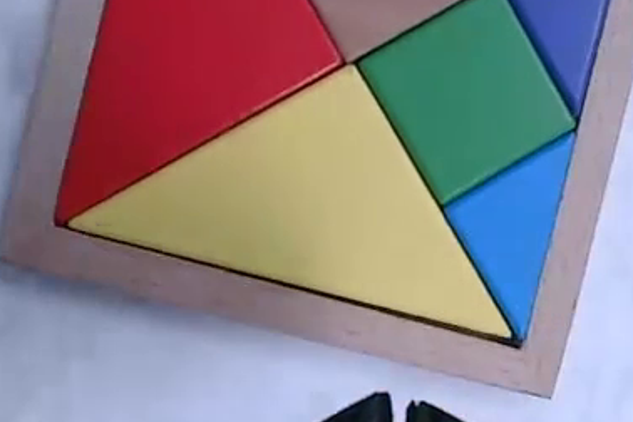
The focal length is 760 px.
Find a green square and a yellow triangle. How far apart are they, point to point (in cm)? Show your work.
Green square: pixel (463, 87), depth: about 17.1 cm
Yellow triangle: pixel (307, 196), depth: about 17.1 cm
Gap across the image: about 4.3 cm
Depth gap = 17.1 - 17.1 = 0.0 cm
Total distance = sqrt(gap across the image^2 + depth gap^2) = sqrt(4.3^2 + 0.0^2) = 4.3 cm
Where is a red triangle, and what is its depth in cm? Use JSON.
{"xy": [210, 34], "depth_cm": 16.7}
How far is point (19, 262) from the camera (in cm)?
16.7
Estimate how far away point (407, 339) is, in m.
0.17
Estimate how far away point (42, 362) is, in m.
0.18
